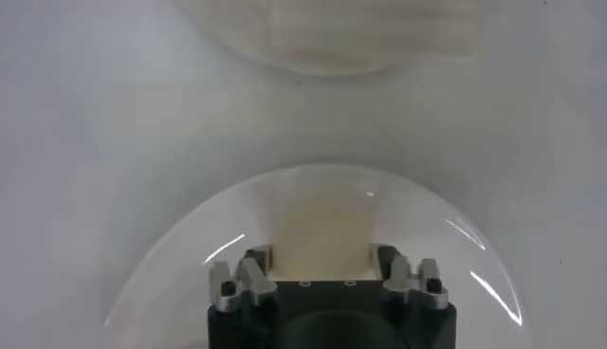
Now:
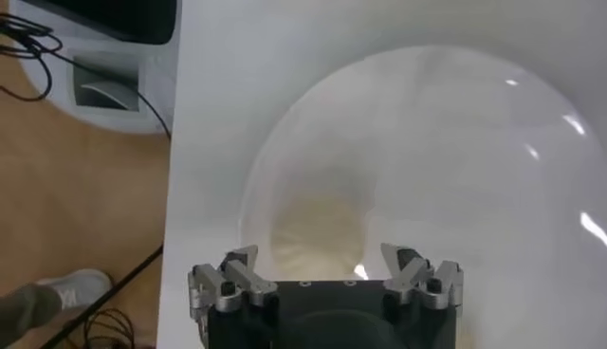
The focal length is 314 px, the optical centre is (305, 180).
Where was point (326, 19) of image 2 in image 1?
[179, 138]
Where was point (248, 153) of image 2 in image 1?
[103, 309]
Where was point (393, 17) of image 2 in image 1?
[256, 127]
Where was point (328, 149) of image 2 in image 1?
[198, 294]
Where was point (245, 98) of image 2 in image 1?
[90, 243]
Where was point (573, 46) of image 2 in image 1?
[450, 137]
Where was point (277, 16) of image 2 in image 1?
[119, 141]
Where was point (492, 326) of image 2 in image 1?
out of view
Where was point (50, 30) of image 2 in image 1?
out of view
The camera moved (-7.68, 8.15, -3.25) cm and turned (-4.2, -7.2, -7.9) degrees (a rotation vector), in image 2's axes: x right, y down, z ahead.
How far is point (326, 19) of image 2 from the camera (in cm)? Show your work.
Same point in image 1: (179, 138)
Lens distortion: small
With the camera's turn undone = (179, 138) rotated by (4.2, 7.2, 7.9) degrees = (230, 103)
Disparity in x = 230 - 326 = -96 px
Pixels from centre = 230 - 305 = -75 px
Depth = (focal length * move right - pixels from centre * move ahead) / disparity = (314 * (-7.68) - (-75) * (-3.25)) / (-96) = (-2411.52 - 243.75) / (-96) = -2655.27 / (-96) = 27.7 cm
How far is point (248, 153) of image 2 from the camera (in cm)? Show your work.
Same point in image 1: (103, 309)
Lens distortion: small
With the camera's turn undone = (103, 309) rotated by (4.2, 7.2, 7.9) degrees = (146, 252)
Disparity in x = 146 - 248 = -102 px
Pixels from centre = 146 - 305 = -159 px
Depth = (focal length * move right - pixels from centre * move ahead) / disparity = (314 * (-7.68) - (-159) * (-3.25)) / (-102) = (-2411.52 - 516.75) / (-102) = -2928.27 / (-102) = 28.7 cm
